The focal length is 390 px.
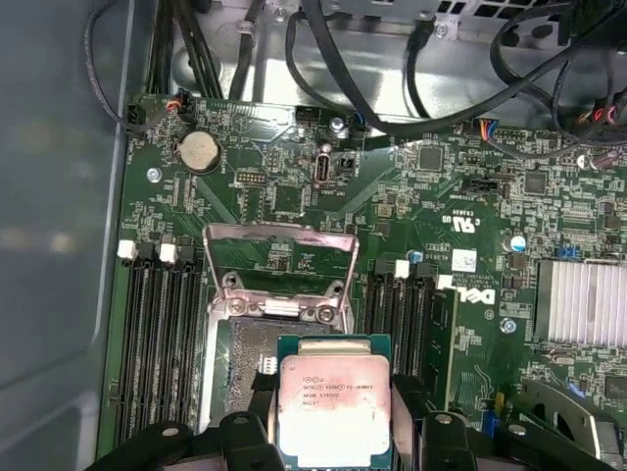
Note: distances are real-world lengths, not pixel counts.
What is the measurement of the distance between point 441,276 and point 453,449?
0.340 ft

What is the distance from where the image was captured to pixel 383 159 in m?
0.209

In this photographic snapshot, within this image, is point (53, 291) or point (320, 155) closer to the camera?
point (53, 291)

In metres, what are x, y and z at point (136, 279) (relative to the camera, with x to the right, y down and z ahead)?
(-0.091, 0.020, 0.201)

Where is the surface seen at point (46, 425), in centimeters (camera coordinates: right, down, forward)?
(-11.3, 7.9, 16.4)

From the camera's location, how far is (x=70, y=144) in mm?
162

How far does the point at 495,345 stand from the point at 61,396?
21.4cm

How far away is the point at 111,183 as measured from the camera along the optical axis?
198mm

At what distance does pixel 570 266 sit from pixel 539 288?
1.9cm

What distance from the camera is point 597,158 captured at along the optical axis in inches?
8.25

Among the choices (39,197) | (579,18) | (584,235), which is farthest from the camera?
(584,235)

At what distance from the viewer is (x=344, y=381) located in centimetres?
15.0

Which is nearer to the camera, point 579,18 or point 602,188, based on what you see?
point 579,18

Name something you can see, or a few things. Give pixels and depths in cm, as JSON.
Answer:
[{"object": "cpu", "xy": [335, 407], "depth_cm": 14.9}]

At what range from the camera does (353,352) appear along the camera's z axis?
15.5cm

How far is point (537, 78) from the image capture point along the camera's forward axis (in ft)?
0.633

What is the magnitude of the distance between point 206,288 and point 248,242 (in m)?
0.033

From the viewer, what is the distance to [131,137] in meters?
0.207
